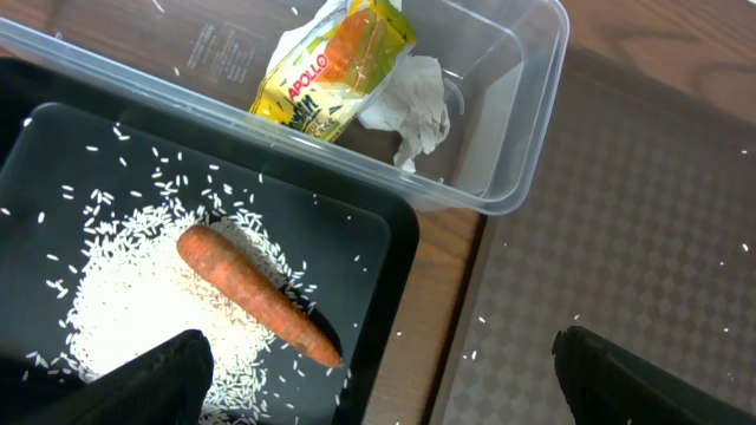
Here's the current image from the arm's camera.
Q: What movement along the gripper's own three axes takes its tips to the black tray at pixel [75, 111]? Answer in a sentence.
A: Relative to the gripper's fingertips, the black tray at pixel [75, 111] is positioned 0.199 metres to the left, 0.023 metres up and 0.179 metres forward.
Q: How far to the side of the end effector does the carrot at pixel [208, 252] lie? Answer in a sentence.
A: Measured sideways from the fingers, the position of the carrot at pixel [208, 252] is 0.101 metres to the left.
Q: After a 0.096 metres push forward along its pointing axis, is the end effector still shy of the carrot at pixel [208, 252]? True or false?
A: true
